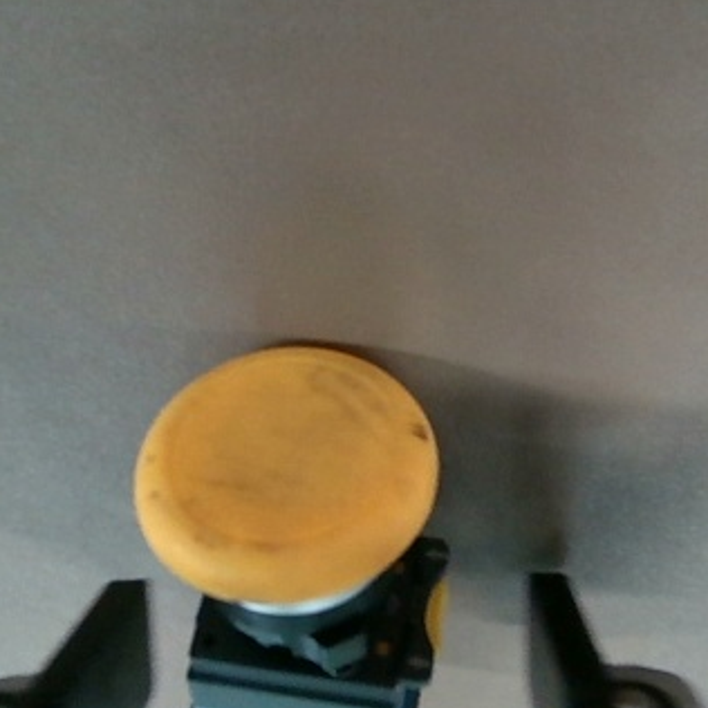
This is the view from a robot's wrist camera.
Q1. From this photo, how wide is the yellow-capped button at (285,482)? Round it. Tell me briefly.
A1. In reality, the yellow-capped button at (285,482) is 4 cm wide.

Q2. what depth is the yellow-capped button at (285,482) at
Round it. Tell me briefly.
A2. The distance between the lens and the yellow-capped button at (285,482) is 11 cm.

